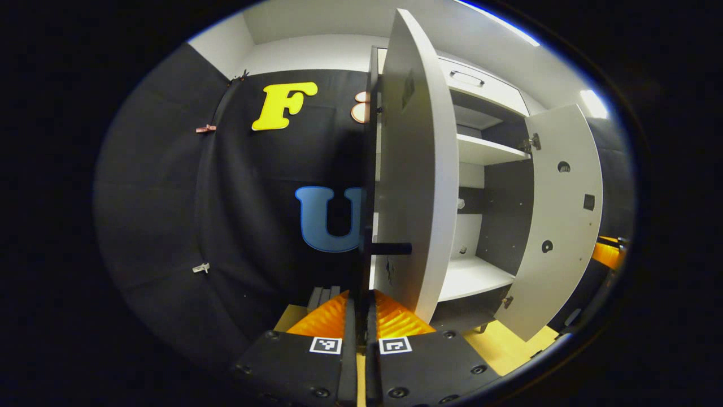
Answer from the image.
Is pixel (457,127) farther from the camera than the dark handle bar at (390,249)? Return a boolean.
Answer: True
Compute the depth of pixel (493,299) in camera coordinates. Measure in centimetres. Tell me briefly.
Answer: The camera sees pixel (493,299) at a depth of 48.8 centimetres.
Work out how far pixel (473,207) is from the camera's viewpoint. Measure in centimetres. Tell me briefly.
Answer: Pixel (473,207) has a depth from the camera of 69.0 centimetres.
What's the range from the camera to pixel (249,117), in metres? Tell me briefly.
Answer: Pixel (249,117) lies at roughly 0.611 metres from the camera.
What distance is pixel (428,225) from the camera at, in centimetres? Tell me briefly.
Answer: Pixel (428,225) is at a depth of 10.0 centimetres.
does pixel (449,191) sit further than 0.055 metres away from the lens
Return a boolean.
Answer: True
